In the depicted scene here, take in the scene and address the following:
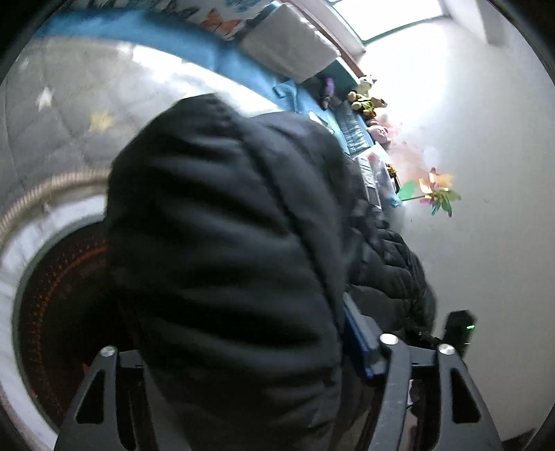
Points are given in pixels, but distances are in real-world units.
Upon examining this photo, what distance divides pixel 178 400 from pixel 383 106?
260.1 cm

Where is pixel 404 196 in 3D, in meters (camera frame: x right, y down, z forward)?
(1.112, -0.367, 1.594)

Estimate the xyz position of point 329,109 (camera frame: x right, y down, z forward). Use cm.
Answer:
(55.9, -136.3, 191.7)

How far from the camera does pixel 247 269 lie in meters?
0.053

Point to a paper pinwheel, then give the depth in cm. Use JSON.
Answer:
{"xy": [433, 194], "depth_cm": 133.0}

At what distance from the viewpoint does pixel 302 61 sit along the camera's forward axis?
124.4cm

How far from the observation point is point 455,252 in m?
1.310

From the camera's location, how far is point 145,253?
0.164ft

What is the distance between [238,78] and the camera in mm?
964

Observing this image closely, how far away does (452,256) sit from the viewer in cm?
132.8

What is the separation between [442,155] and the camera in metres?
1.414

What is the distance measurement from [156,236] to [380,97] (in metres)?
2.742

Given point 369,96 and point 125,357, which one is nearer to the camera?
point 125,357

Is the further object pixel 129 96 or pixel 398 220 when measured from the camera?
pixel 398 220

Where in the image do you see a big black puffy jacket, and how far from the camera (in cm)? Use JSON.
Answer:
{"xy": [225, 249], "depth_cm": 5.1}

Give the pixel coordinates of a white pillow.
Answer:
(287, 48)

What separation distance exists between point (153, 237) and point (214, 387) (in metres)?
0.045

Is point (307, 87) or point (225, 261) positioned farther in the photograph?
point (307, 87)

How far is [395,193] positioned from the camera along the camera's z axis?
1.496 meters

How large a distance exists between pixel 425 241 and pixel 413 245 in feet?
0.375
